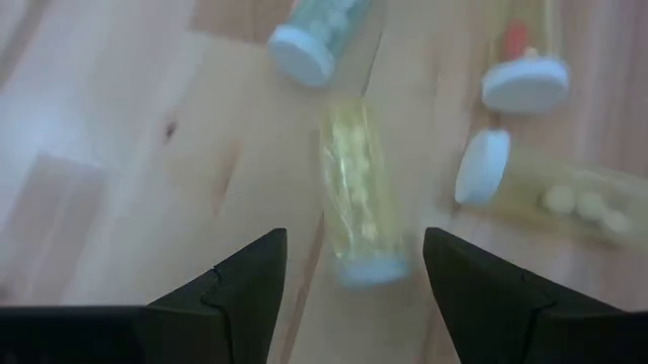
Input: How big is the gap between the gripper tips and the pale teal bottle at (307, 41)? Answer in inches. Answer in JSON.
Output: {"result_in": 2.8}
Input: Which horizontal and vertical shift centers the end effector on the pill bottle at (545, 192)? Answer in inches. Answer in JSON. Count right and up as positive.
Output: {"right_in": 2.8, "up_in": 0.4}
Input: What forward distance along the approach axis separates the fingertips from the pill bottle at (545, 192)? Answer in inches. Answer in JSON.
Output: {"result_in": 0.7}
